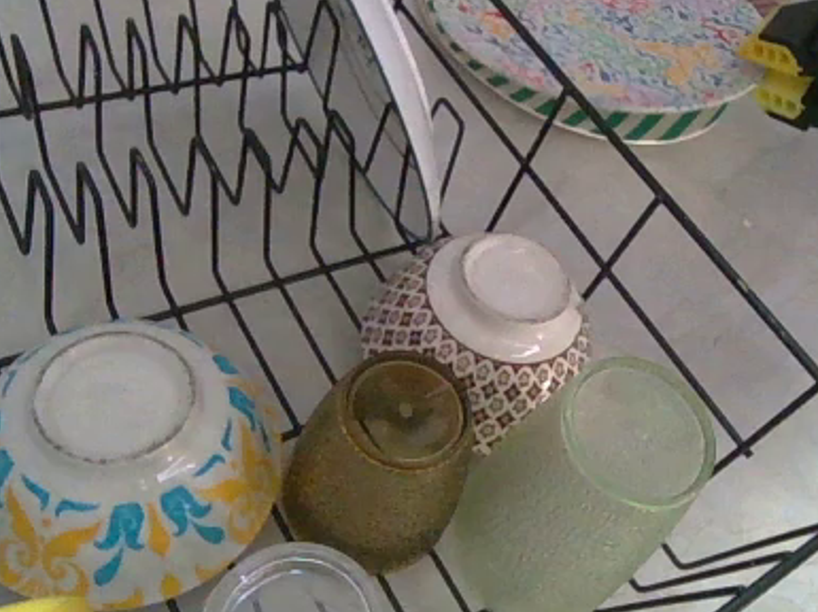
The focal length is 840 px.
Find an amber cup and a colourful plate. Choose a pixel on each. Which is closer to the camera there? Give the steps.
Amber cup: at (372, 483), depth ~ 29.3 cm
Colourful plate: at (646, 30), depth ~ 63.9 cm
Comparison: 29.3 < 63.9
Closer: amber cup
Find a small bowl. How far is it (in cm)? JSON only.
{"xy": [117, 460], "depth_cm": 28.2}
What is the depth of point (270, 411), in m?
0.367
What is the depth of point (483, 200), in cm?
52.3
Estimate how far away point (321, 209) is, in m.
0.473
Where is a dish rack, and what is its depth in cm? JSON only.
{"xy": [236, 236], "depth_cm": 44.5}
